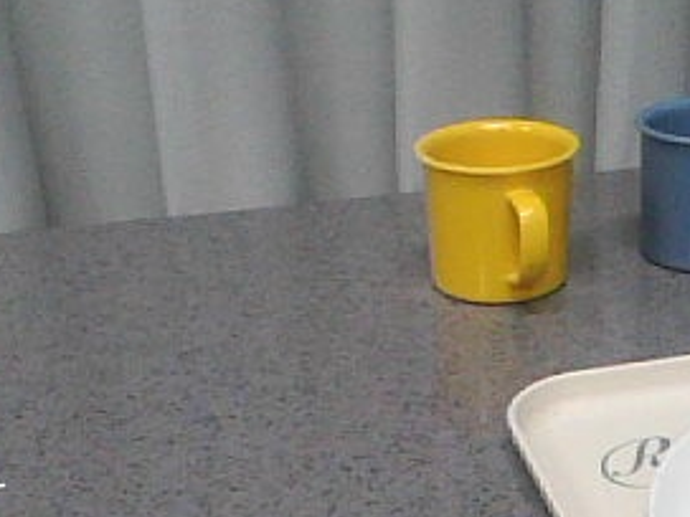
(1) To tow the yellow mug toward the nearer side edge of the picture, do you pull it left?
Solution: no
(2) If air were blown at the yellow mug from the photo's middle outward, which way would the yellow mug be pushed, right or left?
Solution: right
